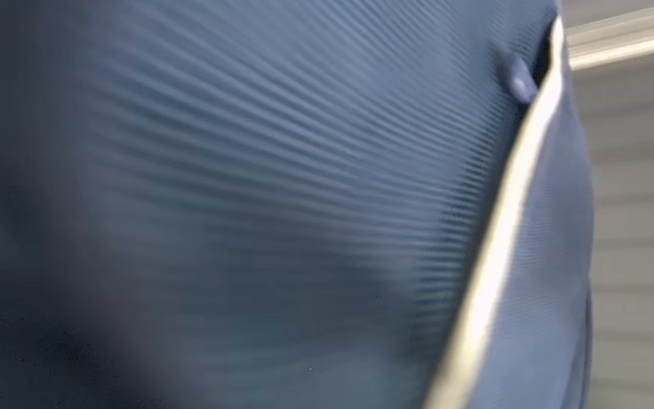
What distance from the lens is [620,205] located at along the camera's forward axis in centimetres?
66.0

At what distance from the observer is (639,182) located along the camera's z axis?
65.0cm

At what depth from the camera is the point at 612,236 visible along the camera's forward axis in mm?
657

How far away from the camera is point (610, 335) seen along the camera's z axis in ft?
2.070
